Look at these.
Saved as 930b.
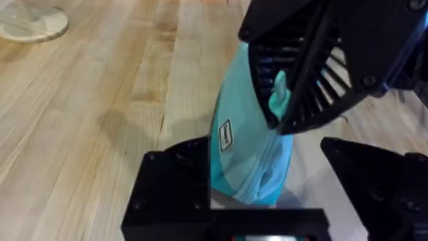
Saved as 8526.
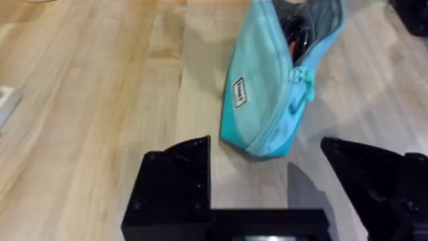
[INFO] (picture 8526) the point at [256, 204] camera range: 9.4 in.
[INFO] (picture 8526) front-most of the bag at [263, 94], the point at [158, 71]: The bag at [263, 94].
